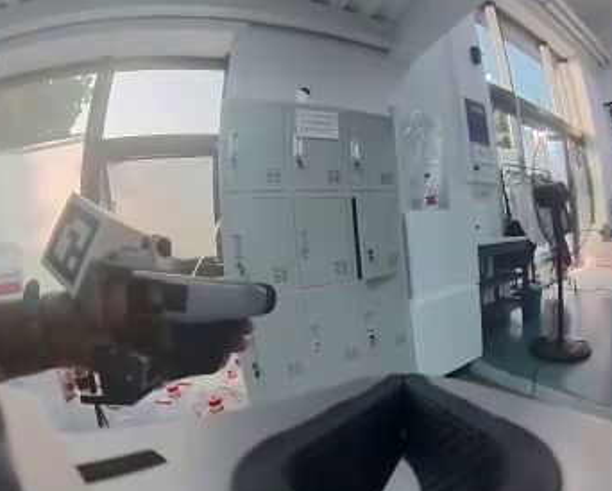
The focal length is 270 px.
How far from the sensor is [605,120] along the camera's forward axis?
3029mm

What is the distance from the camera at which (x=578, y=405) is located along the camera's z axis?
722 millimetres

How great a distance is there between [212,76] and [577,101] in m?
6.358

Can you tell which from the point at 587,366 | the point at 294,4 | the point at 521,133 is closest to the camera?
the point at 587,366

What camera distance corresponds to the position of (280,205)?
1.283 m

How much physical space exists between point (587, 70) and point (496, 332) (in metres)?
6.318

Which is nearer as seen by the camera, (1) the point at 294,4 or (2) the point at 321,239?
(2) the point at 321,239

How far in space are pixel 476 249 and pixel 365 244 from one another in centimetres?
78.8

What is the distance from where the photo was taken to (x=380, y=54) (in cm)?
188.8

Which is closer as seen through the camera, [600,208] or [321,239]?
[321,239]

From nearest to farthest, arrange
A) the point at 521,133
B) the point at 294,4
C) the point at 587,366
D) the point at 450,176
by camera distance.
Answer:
the point at 587,366 < the point at 294,4 < the point at 450,176 < the point at 521,133

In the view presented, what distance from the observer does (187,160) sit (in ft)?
6.242

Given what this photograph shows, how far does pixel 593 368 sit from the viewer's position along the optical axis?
0.856 m

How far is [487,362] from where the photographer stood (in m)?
1.371

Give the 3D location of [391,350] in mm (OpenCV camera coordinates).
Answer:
(438, 584, 1386)

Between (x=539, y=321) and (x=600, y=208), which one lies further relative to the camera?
(x=600, y=208)

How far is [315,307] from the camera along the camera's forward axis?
1.306 metres

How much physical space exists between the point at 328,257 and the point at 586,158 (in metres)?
5.697

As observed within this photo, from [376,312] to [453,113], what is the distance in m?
1.945

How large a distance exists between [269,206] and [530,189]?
2.633 metres

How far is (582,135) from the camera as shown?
10.410 feet

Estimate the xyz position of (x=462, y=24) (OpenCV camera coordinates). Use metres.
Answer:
(1.489, -2.485, 2.114)

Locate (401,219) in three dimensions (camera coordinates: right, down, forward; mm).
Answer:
(516, -146, 1420)
